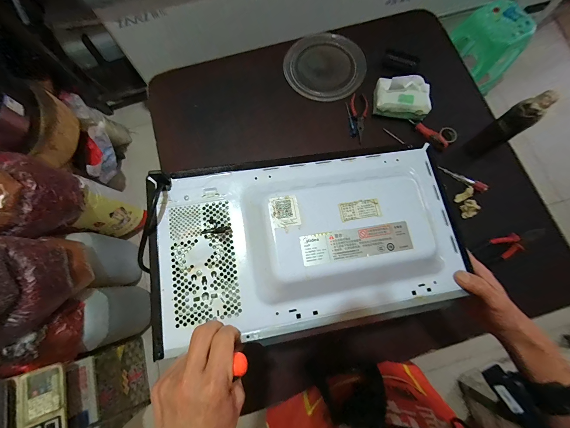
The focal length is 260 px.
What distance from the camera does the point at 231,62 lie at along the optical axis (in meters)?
0.854

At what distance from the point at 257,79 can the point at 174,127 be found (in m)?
0.298

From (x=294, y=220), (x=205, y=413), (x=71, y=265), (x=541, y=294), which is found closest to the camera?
(x=205, y=413)

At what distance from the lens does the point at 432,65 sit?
2.834 ft

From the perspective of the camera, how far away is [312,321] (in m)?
0.327

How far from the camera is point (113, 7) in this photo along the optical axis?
95.9 cm

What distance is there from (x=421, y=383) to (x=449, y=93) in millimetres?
864

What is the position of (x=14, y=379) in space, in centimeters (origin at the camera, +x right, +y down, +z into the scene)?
(-75.7, 46.4, 71.5)

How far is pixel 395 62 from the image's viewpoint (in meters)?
0.809

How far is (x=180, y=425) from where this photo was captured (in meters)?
0.234

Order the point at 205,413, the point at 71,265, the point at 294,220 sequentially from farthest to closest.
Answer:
the point at 71,265 → the point at 294,220 → the point at 205,413

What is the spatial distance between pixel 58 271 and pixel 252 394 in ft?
2.466

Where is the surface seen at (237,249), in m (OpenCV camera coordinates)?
(-0.063, 0.048, 0.341)

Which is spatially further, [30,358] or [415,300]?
[30,358]

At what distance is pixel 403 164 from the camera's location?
388mm

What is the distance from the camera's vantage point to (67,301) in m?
0.874

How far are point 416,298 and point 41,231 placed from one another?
1.178 metres

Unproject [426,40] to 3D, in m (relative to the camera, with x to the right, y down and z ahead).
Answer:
(0.470, -0.576, 0.849)

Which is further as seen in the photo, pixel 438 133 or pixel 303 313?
pixel 438 133

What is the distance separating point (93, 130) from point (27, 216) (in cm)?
64.0

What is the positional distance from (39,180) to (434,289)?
118.9 centimetres

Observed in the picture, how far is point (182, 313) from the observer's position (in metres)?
0.317

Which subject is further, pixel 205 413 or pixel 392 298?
pixel 392 298
